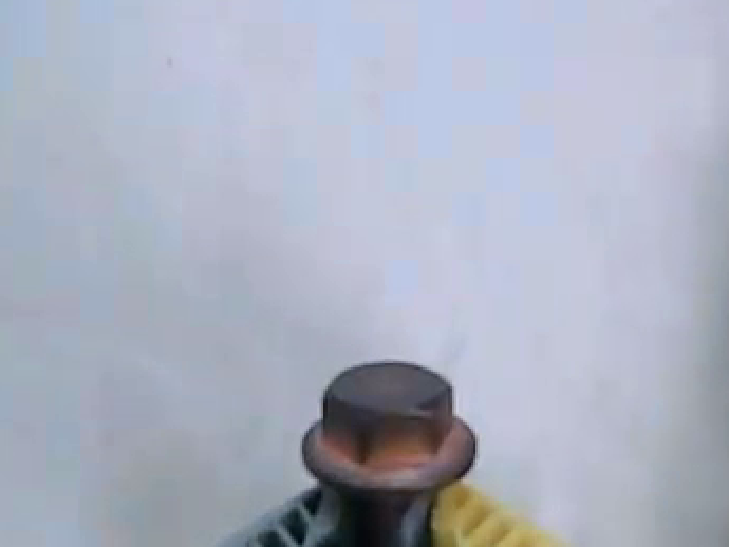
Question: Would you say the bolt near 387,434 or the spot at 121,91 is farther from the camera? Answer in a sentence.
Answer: Of the bolt near 387,434 and the spot at 121,91, the more remote from the camera is the spot at 121,91.

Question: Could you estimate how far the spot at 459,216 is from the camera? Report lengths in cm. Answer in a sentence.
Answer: The distance from the camera to the spot at 459,216 is 17.3 cm.

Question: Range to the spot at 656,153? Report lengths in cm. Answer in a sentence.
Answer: Measured from the camera, the spot at 656,153 is 17.3 cm away.

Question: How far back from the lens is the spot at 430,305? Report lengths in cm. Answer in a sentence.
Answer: Relative to the camera, the spot at 430,305 sits at a depth of 17.1 cm.

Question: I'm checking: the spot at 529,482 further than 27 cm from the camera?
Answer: no

